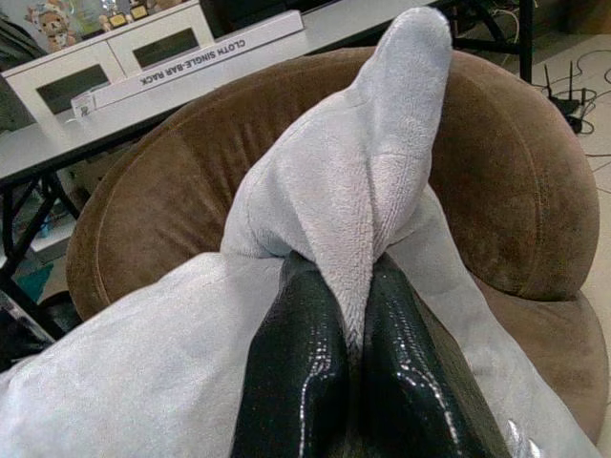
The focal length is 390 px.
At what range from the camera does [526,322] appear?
0.558 m

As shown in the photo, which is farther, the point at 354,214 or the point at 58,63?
the point at 58,63

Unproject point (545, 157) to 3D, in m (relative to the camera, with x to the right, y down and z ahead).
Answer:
(0.317, -0.090, 0.509)

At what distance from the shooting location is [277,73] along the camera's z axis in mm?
778

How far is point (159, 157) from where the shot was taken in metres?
0.757

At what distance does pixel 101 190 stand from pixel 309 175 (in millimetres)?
751

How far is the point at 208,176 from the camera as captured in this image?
0.772m

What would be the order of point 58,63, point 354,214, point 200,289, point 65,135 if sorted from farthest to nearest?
point 58,63 → point 65,135 → point 200,289 → point 354,214

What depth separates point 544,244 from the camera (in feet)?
1.710

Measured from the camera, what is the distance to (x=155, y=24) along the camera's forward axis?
1.366 m

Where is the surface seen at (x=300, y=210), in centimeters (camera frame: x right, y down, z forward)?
(-0.1, -0.3, 8.2)

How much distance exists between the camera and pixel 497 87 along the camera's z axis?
0.580m

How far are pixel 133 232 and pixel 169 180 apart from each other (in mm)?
121

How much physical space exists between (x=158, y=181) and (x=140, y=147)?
0.306ft

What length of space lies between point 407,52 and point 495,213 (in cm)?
53.7

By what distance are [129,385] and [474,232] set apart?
0.583m

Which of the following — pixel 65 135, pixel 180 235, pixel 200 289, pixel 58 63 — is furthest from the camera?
pixel 58 63

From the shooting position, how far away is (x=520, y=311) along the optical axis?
0.577 m

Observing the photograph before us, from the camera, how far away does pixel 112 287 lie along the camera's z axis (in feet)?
2.173

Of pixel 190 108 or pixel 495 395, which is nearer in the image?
pixel 495 395

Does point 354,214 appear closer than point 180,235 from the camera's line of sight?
Yes

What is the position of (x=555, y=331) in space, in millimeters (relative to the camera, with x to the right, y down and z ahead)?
(350, 147, 542)

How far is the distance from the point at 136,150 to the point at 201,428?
77.1 cm
